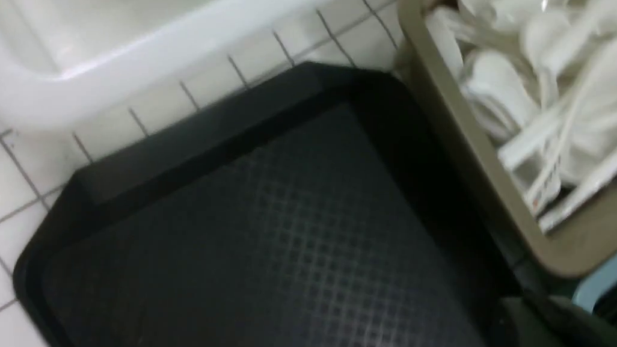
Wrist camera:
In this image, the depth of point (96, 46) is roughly 386 mm.
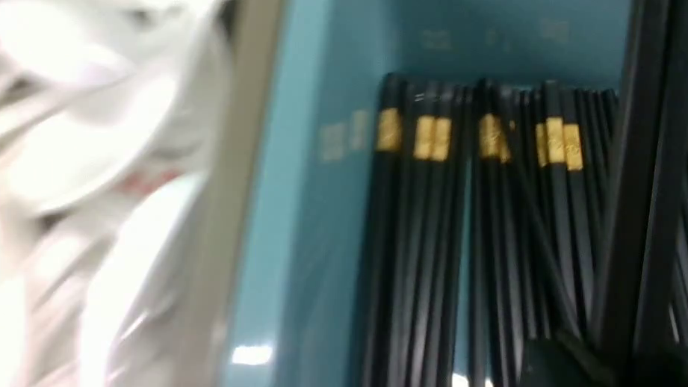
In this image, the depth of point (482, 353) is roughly 265 mm.
